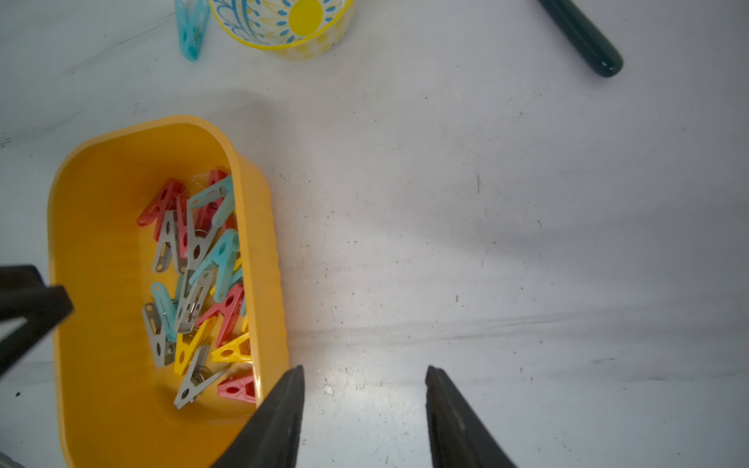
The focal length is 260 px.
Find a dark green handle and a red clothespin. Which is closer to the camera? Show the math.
Dark green handle: at (602, 55), depth ≈ 18.7 cm
Red clothespin: at (162, 202), depth ≈ 24.7 cm
Depths: 18.7 < 24.7
Closer to the camera: dark green handle
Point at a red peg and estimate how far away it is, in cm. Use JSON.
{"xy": [238, 387], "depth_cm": 22.4}
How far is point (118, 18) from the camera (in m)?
0.282
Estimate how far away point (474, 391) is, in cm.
20.2
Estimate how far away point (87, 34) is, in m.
0.289
